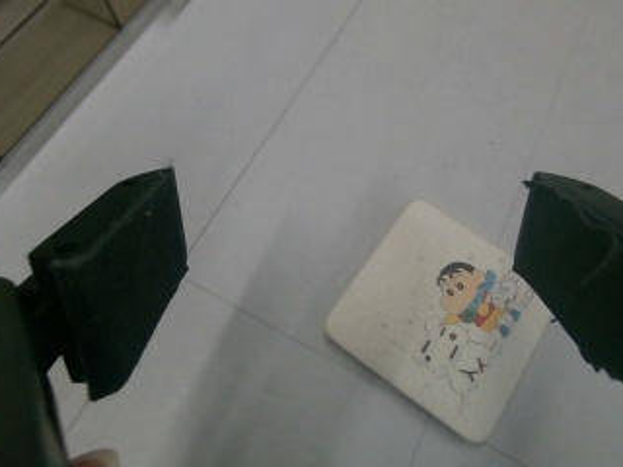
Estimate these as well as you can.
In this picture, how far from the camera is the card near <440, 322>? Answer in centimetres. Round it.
14
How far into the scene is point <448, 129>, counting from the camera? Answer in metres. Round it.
0.16
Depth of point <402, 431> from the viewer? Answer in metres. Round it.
0.13
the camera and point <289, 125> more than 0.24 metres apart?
no
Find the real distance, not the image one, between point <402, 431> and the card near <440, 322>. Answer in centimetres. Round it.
4
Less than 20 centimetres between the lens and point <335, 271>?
yes
